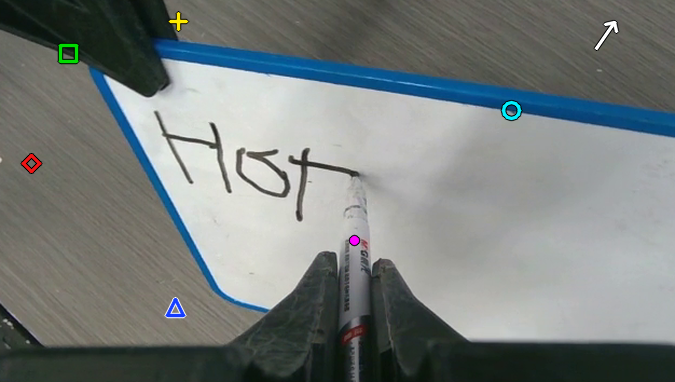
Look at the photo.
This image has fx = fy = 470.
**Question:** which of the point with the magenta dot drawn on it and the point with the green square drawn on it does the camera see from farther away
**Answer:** The point with the green square drawn on it

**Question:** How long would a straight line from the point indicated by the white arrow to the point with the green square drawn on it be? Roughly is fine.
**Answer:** 314 millimeters

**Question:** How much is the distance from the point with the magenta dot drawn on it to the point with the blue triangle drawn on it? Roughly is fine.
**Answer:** 276 millimeters

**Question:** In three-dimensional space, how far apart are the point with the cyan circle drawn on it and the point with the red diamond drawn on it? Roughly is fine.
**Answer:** 416 millimeters

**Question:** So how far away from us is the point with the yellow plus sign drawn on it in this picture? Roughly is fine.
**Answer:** 384 millimeters

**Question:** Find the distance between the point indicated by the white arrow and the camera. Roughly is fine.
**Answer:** 302 millimeters

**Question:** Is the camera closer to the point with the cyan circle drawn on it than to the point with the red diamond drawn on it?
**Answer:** Yep

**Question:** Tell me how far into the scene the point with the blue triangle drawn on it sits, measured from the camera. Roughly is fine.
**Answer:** 375 millimeters

